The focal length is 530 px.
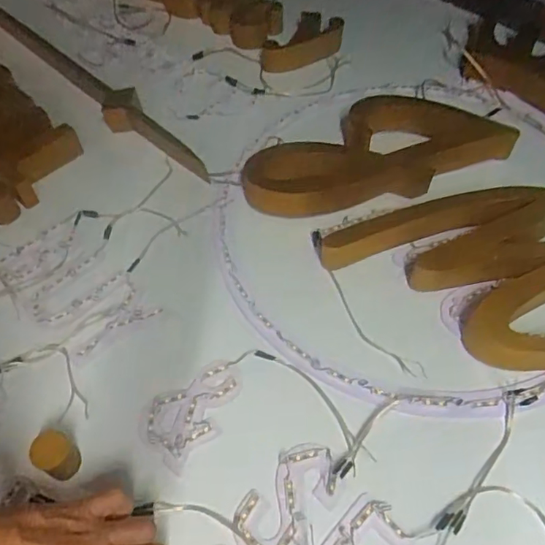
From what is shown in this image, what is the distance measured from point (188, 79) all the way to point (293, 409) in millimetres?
546

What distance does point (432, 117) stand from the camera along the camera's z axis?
0.709 metres

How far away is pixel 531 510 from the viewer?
0.465 metres

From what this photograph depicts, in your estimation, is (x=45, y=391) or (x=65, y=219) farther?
(x=65, y=219)

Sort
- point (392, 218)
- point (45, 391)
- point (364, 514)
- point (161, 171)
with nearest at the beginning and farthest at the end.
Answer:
point (364, 514)
point (45, 391)
point (392, 218)
point (161, 171)

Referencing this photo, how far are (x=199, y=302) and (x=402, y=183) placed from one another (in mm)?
287

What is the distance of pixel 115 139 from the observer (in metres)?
0.747

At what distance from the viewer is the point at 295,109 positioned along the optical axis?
77.4 centimetres

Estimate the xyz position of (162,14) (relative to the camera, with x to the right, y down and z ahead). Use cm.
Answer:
(-18.9, -44.4, 92.2)

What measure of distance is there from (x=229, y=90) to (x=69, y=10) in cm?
39.7

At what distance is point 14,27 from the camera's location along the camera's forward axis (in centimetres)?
83.8

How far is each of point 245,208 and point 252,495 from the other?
33.5cm

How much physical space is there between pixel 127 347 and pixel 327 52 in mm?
566

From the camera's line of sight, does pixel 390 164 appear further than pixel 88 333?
Yes

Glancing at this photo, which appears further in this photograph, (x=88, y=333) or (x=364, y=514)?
(x=88, y=333)

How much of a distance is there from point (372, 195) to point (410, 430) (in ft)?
0.944

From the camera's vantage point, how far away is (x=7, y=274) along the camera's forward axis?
606 millimetres

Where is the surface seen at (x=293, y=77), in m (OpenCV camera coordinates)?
(0.032, -0.297, 0.817)

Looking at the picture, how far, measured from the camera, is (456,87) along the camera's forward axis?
79.1 cm

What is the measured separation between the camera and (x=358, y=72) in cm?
81.1

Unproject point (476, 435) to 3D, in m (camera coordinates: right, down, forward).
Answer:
(0.192, 0.153, 0.503)

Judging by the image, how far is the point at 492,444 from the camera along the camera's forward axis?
498 mm

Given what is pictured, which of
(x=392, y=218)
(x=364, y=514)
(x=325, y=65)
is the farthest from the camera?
(x=325, y=65)
